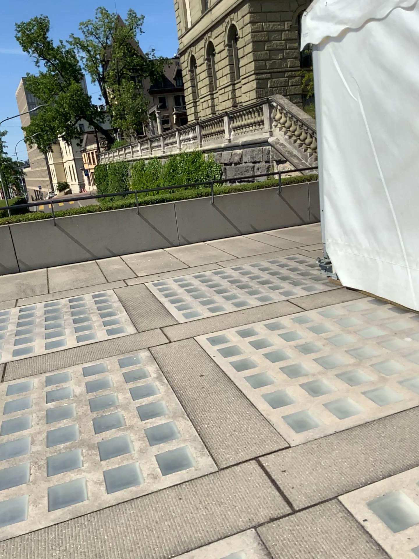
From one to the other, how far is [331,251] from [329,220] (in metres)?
0.33

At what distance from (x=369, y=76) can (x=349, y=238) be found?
59.3 inches

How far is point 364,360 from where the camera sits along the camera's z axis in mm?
3223

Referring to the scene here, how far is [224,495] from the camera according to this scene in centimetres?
206

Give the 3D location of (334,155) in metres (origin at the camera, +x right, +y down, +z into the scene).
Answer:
(1.28, -1.21, 4.72)

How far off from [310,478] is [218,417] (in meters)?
0.69

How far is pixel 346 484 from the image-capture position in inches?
80.7

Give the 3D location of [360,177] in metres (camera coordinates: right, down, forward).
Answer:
(1.40, -0.89, 4.26)

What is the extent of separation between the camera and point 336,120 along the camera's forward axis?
462cm

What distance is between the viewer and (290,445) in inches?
92.4

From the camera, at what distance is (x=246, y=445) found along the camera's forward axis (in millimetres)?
2389

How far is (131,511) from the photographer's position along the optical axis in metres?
1.99

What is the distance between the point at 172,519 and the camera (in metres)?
1.99

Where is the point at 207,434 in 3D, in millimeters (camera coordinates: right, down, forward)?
(-6, 867, 2488)

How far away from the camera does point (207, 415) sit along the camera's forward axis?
8.80 ft

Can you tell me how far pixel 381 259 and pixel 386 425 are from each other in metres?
2.09
